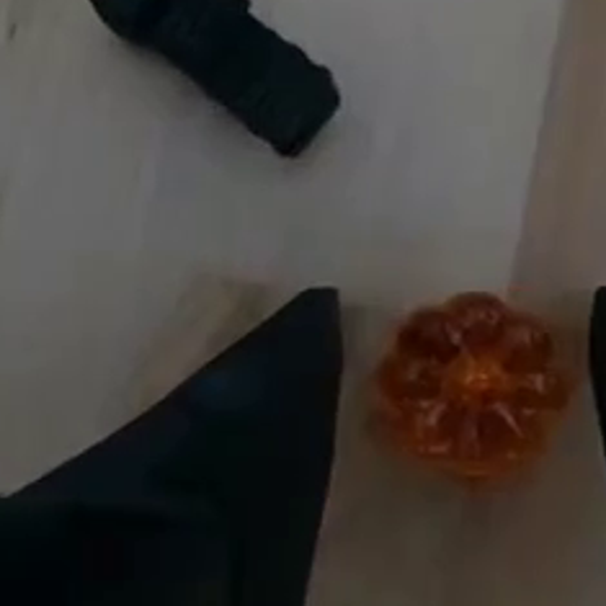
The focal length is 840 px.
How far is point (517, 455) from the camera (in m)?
0.104
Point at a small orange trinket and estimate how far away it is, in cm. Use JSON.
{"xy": [470, 382], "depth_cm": 10.3}
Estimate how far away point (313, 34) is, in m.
0.114
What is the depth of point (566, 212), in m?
0.113
